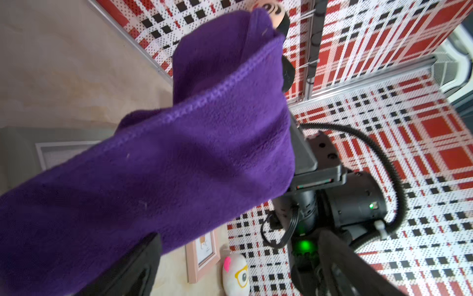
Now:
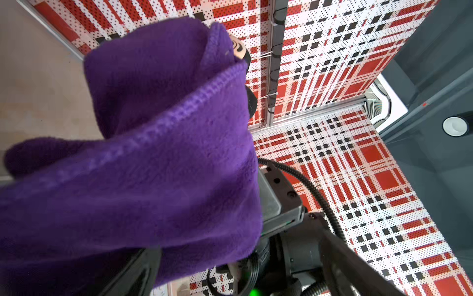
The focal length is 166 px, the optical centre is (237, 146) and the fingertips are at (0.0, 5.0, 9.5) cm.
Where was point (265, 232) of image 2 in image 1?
[303, 185]
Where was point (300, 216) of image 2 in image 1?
[340, 177]
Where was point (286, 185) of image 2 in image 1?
[329, 149]
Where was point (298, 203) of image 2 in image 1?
[337, 163]
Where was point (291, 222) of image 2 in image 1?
[331, 182]
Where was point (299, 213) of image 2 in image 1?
[339, 174]
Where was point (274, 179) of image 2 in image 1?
[319, 144]
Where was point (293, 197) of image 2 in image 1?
[333, 159]
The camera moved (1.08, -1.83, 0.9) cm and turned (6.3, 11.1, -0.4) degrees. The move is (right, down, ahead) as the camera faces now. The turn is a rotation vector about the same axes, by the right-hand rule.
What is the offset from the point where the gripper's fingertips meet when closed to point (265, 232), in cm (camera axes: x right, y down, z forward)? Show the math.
In image 1: (303, 185)
Lens distortion: small, but non-square pixels can throw off triangulation
Estimated depth ~ 13.1 cm
Right of the camera ~ 2.2 cm
Down from the camera ~ 6.4 cm
From the fingertips = (right, down, depth) - fingertips = (2.2, 6.4, 13.1) - (0.0, 5.0, 9.5) = (2.2, 1.4, 3.6) cm
Would the fingertips close on that exact spot? no
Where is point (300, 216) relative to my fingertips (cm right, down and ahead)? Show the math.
In image 1: (340, 177)
Lens distortion: small, but non-square pixels can throw off triangulation
Estimated depth ~ 14.2 cm
Right of the camera ~ 5.4 cm
Down from the camera ~ 5.7 cm
From the fingertips = (right, down, depth) - fingertips = (5.4, 5.7, 14.2) - (0.0, 5.0, 9.5) = (5.4, 0.7, 4.7) cm
Would the fingertips close on that exact spot? no
